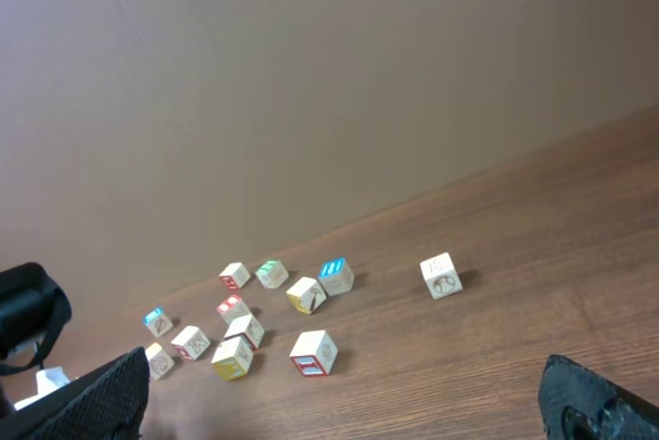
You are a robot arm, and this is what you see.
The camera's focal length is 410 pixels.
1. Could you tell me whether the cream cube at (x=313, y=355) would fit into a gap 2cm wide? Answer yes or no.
no
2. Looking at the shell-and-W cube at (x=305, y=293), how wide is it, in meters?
About 0.040m.
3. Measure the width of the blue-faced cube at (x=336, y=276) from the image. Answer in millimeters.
Roughly 35mm.
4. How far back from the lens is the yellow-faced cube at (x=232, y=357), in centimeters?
About 42.4cm from the camera.
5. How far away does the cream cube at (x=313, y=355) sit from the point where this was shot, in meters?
Maybe 0.365m.
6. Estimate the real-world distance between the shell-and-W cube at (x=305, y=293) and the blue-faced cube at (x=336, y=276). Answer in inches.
About 1.6in.
